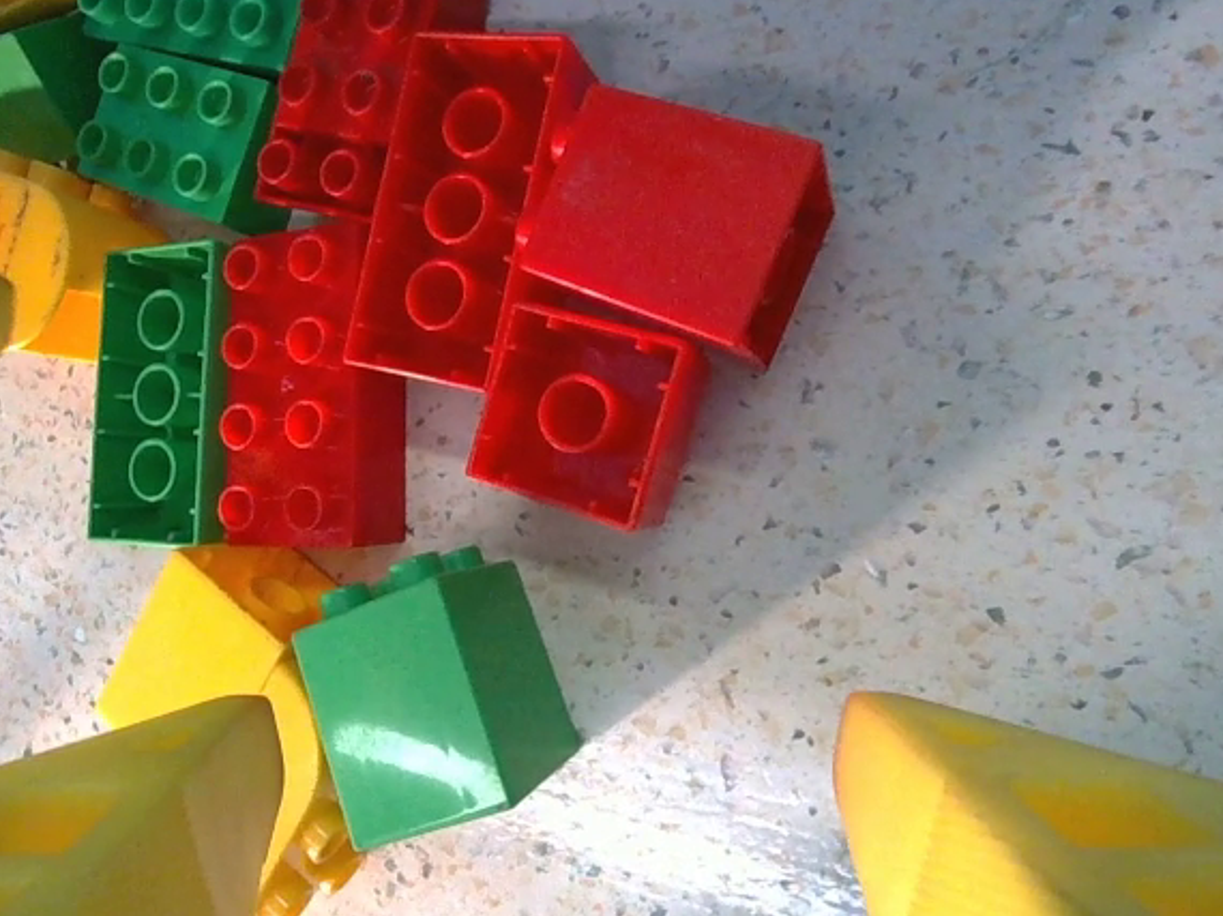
Which would the camera see as farther away: the green brick near (161,374) or the green lego near (443,719)? Tell me briefly.
Answer:
The green brick is further.
length the smooth red sloped brick near (685,215) please
Tell me briefly.
Answer:
Around 0.05 meters long.
gripper aperture needed for the smooth red sloped brick near (685,215)? Tell me briefly.
Answer:
My estimate is 0.03 meters.
